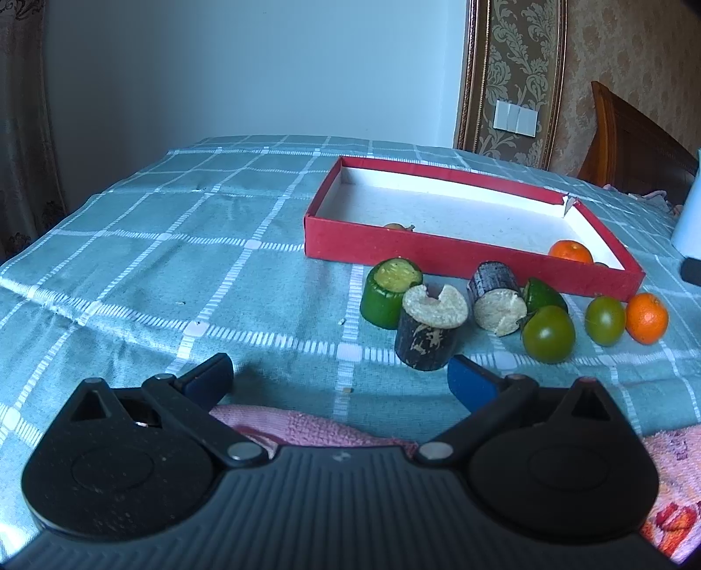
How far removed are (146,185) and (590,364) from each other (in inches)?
20.17

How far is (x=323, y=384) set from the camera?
0.152 m

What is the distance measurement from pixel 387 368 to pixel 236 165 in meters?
0.396

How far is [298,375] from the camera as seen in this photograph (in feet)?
0.509

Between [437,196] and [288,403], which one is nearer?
[288,403]

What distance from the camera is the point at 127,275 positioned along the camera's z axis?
213 mm

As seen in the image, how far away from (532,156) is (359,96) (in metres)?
0.587

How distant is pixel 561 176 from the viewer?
611mm

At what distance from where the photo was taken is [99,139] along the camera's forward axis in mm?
687

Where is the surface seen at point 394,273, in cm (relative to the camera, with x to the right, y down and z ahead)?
(3.0, -0.3, 18.5)

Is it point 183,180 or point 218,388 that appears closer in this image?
point 218,388

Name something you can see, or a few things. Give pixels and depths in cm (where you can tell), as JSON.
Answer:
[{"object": "pink towel", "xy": [306, 423], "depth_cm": 11.1}, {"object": "orange", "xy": [646, 318]}, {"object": "small brownish fruit", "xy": [396, 226], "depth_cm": 23.4}, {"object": "shallow red box", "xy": [438, 256], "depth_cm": 22.1}]

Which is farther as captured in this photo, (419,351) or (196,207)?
(196,207)

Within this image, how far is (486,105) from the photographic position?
76.6cm

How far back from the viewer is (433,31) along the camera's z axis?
2.272ft

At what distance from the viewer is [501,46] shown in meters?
0.666

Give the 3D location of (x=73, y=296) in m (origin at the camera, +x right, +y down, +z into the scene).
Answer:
(-0.202, 0.014, 0.185)

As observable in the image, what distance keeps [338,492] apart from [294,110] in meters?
0.887
